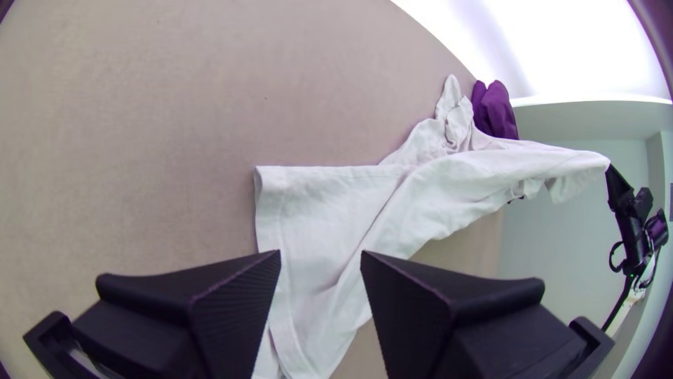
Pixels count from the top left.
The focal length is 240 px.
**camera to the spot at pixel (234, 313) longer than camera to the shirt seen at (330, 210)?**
No.

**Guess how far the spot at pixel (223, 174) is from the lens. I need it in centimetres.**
17.6 centimetres.

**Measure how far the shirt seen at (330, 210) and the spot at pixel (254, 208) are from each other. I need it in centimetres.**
7.4 centimetres.

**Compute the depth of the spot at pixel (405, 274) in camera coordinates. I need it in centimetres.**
6.6 centimetres.

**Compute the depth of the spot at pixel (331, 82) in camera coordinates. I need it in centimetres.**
23.2 centimetres.

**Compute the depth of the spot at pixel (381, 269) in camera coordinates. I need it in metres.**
0.084 metres.

